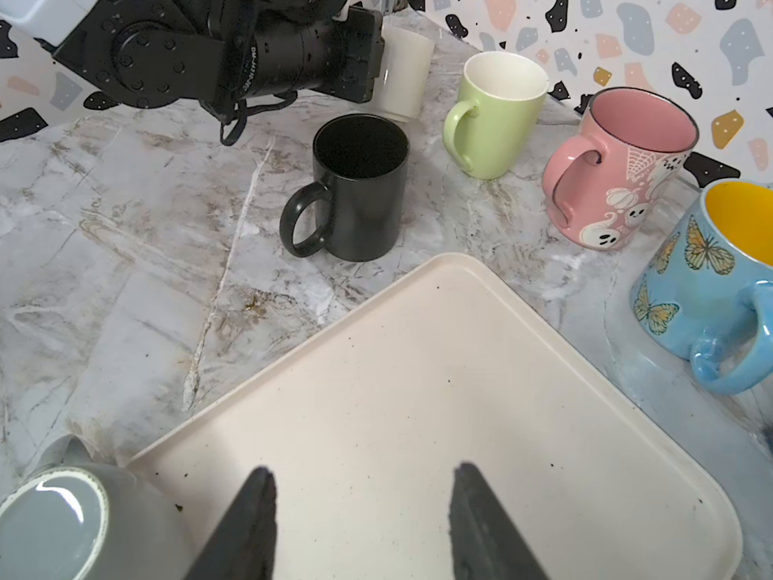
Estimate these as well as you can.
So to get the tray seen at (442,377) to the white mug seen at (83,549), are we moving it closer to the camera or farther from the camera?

closer

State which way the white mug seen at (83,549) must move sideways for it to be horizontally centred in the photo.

right

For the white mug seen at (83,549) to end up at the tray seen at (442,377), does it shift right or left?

right

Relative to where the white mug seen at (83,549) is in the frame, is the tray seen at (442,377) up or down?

up

